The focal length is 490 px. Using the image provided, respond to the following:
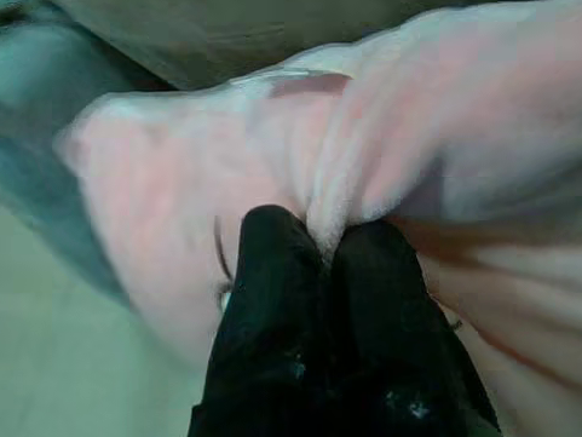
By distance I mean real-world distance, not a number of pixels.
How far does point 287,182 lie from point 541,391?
0.066m

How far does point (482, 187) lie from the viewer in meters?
0.079

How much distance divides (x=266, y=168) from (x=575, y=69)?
2.75 inches

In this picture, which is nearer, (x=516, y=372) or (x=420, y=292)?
(x=420, y=292)

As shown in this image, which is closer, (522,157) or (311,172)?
(522,157)

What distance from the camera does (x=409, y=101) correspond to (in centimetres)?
7.9

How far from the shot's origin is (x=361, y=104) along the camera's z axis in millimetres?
87

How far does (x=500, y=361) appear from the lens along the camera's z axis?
0.100 metres

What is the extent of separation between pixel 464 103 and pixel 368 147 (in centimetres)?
1.6

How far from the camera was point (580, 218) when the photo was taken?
3.41 inches

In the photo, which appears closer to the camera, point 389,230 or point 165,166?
point 389,230

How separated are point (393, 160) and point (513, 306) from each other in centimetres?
4.1

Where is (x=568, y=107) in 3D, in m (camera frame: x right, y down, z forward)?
(0.038, -0.015, 0.068)

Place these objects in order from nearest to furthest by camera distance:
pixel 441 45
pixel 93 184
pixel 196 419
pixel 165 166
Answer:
pixel 196 419, pixel 441 45, pixel 165 166, pixel 93 184

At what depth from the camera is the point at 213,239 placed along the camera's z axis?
0.145 meters

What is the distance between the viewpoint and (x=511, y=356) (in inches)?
3.94

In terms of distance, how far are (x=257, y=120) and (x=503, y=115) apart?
73 mm

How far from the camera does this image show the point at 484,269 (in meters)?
0.095

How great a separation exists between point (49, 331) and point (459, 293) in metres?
0.949

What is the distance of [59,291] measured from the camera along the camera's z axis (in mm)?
916

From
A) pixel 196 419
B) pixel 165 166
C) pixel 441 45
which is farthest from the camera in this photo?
pixel 165 166

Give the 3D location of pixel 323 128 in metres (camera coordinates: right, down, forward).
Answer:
(0.006, -0.018, 0.097)

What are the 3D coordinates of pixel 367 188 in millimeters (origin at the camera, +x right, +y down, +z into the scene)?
(12, -5, 80)
